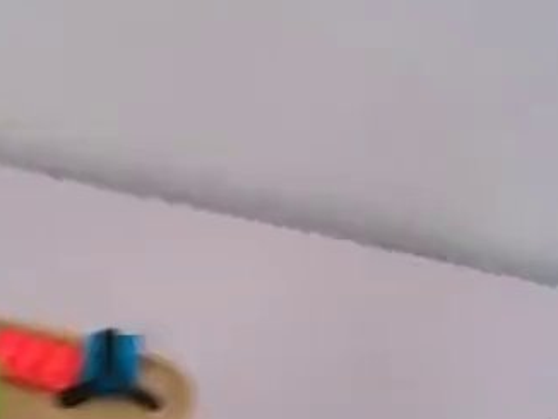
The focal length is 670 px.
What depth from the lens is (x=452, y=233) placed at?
56.0 centimetres

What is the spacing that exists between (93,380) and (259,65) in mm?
276

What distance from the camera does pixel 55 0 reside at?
531 millimetres

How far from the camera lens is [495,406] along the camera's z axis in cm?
41.9

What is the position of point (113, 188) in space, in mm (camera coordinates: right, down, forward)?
(-153, -19, 608)

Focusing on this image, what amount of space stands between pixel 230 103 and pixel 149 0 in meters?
0.102

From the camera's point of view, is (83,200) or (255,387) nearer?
(255,387)

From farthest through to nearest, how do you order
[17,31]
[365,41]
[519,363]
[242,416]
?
1. [17,31]
2. [365,41]
3. [519,363]
4. [242,416]

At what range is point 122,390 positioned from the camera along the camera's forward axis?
1.237 feet

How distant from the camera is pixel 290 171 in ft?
1.849

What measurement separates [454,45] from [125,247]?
283mm

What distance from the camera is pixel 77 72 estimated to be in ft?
1.833

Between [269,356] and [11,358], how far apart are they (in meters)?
0.160

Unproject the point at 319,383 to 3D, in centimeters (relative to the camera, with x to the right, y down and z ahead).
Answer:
(2.4, 10.9, 41.8)

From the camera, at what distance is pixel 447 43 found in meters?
0.490

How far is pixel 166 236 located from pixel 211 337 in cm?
11.6

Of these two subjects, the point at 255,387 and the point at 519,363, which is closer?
the point at 255,387

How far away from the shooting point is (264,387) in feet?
1.344

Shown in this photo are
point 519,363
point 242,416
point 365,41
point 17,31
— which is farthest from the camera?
point 17,31

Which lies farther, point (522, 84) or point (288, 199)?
point (288, 199)

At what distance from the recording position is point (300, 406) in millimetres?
401

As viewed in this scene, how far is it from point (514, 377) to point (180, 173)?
0.311 meters

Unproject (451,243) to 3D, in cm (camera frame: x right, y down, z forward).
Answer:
(14.0, 2.8, 56.5)
